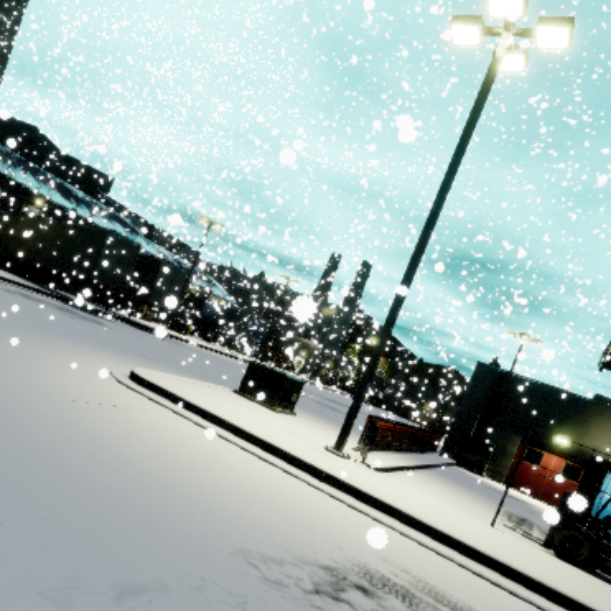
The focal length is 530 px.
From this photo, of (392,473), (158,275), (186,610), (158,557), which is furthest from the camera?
(158,275)

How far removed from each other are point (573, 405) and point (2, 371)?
24.7 metres

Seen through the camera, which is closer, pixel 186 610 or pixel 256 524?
pixel 186 610

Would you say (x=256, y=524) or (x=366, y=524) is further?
(x=366, y=524)

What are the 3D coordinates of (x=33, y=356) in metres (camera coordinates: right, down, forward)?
(-5.22, 0.99, 9.43)

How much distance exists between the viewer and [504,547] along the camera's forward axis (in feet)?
28.9

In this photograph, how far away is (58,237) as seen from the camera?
2856 centimetres

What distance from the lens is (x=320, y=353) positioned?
7288 centimetres

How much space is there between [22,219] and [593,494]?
30.9 metres

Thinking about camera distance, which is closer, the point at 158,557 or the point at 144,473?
the point at 158,557

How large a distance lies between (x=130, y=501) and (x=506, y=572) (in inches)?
224

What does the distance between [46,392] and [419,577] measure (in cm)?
552

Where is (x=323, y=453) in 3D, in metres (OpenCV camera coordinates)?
(0.31, 3.06, 10.66)

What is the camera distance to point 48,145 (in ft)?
129

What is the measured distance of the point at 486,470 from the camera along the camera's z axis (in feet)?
84.7

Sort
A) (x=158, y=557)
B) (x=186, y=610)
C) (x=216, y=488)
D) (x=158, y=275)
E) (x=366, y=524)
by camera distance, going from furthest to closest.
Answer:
(x=158, y=275), (x=366, y=524), (x=216, y=488), (x=158, y=557), (x=186, y=610)

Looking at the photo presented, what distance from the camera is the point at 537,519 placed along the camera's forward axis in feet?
54.7

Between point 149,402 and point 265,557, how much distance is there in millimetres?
5707

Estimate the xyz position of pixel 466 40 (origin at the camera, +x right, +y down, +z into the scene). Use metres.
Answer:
(3.54, -5.96, 13.14)

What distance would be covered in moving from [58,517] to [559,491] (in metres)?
25.6

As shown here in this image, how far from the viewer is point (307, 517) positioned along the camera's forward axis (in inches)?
259

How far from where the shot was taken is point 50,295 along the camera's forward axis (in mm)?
26827

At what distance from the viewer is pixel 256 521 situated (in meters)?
5.59
